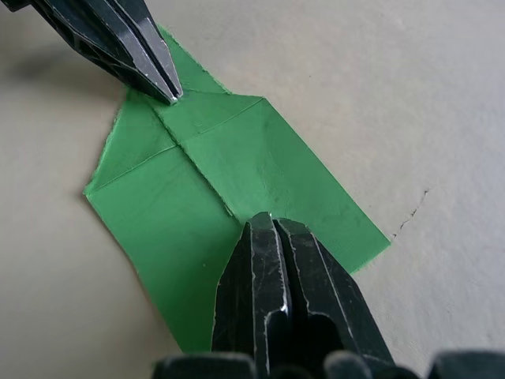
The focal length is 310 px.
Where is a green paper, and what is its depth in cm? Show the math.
Pixel: (188, 169)
Opposite edges: (133, 262), (290, 128)
Apparent size = √((290 − 133)² + (262 − 128)²) = 206 px
True size ≈ 7.5 cm
Distance from the camera = focal length × true size / apparent size = 310 × 7.5 / 206 = 11.3 cm
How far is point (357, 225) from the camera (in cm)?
10.6
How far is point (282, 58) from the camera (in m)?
0.14
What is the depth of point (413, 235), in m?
0.10
